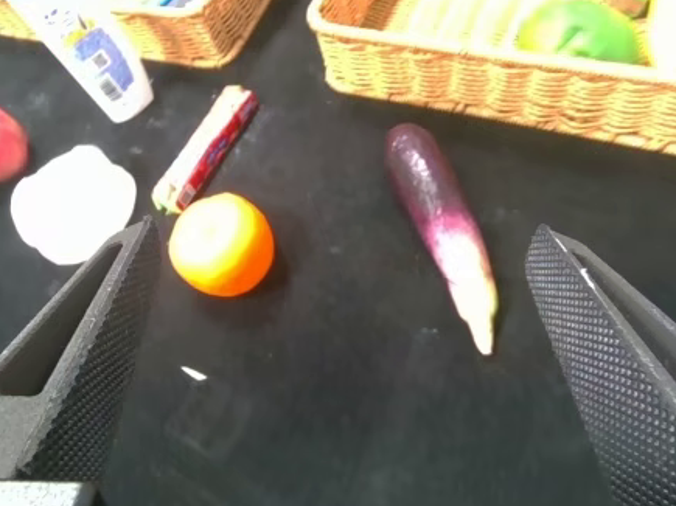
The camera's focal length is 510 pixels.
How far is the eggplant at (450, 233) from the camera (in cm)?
36.1
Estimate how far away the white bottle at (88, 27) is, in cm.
44.1
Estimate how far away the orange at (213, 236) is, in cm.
37.1
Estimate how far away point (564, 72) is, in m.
0.317
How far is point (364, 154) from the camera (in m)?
0.406
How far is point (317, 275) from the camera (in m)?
0.371
